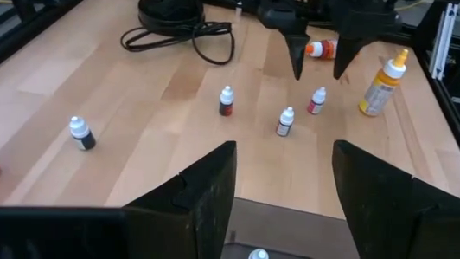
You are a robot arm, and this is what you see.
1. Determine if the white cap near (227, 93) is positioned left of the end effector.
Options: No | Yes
Yes
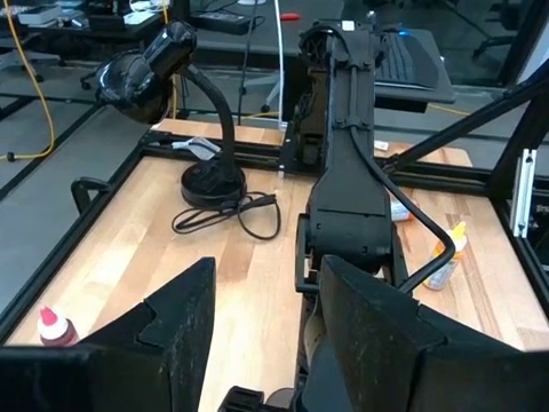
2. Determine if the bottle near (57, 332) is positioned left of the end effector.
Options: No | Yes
Yes
